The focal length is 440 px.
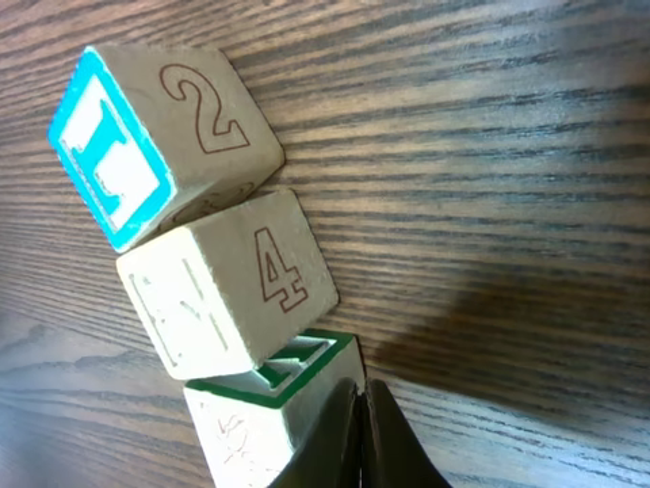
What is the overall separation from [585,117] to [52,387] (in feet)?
0.883

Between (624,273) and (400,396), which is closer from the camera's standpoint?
(624,273)

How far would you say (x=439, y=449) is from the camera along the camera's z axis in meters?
0.103

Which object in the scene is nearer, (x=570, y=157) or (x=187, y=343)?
(x=570, y=157)

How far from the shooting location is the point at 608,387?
0.075 metres

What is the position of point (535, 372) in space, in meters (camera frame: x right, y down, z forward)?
(0.041, 0.025, 0.083)

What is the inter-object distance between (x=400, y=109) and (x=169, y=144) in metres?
0.042

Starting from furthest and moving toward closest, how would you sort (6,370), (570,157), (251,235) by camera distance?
(6,370), (251,235), (570,157)

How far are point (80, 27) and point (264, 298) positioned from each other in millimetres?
101

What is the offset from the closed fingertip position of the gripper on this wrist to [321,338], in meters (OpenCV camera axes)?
(-0.008, -0.011, 0.014)

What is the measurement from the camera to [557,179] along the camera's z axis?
7.0 cm

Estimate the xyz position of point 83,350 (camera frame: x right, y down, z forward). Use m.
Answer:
(-0.105, 0.047, 0.200)

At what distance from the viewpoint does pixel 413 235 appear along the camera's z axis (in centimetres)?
8.9

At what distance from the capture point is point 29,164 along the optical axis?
17.3cm

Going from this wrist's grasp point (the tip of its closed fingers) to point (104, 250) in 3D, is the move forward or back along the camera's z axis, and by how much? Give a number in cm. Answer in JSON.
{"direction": "forward", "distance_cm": 6.7}

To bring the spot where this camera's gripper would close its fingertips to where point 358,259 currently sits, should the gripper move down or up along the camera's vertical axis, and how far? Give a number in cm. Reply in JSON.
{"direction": "up", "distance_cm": 3.1}

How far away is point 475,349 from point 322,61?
0.218 feet

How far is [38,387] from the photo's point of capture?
0.250 m

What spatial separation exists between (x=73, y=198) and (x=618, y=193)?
16.6cm

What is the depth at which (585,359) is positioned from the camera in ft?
0.251

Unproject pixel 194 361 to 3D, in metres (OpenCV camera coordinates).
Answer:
(-0.026, 0.024, 0.092)

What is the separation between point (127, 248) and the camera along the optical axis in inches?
3.67

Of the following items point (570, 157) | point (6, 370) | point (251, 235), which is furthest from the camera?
point (6, 370)

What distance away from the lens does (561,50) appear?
6.4cm

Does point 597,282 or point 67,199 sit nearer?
point 597,282

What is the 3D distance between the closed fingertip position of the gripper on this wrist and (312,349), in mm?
17

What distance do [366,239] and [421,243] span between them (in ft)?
0.043
